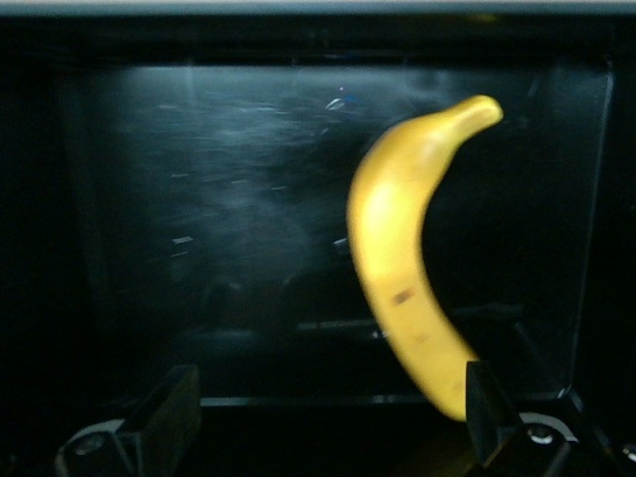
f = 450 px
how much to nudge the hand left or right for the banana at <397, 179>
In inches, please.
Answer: About 1.1 in to the right.
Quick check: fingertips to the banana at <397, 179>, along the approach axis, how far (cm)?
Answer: The banana at <397, 179> is 6.6 cm ahead.
